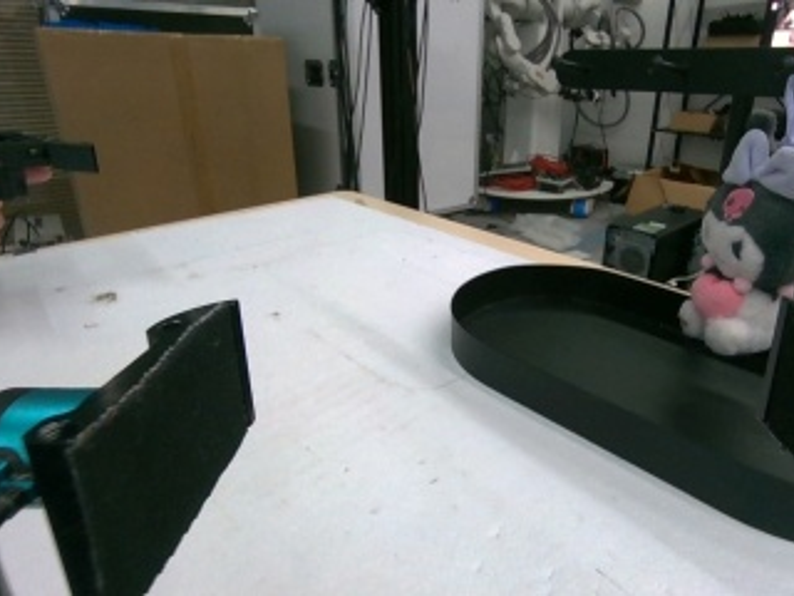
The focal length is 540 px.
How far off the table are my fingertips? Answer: The tips are 13.7cm up.
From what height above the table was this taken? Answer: The camera is at 18.8cm.
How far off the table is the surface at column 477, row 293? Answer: It's 2.0cm up.
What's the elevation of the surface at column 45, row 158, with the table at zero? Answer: It's 11.2cm up.
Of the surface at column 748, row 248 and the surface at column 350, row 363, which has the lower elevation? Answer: The surface at column 350, row 363 is lower.
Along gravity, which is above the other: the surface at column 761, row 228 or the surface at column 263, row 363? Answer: The surface at column 761, row 228 is higher.
